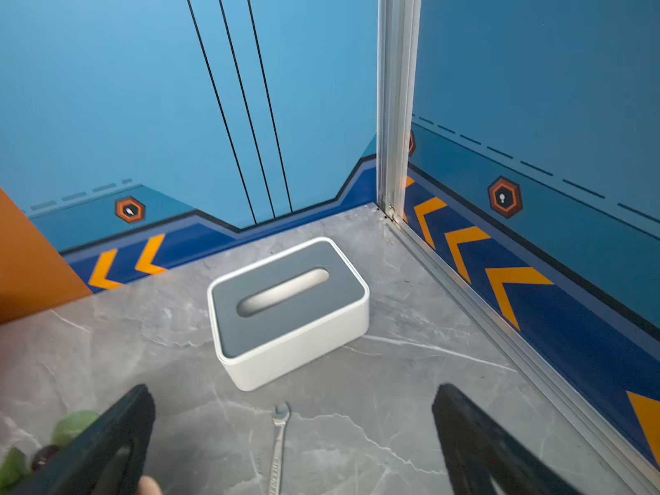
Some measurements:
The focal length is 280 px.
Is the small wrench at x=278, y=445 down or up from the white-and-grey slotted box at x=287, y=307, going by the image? down
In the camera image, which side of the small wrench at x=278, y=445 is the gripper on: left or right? right
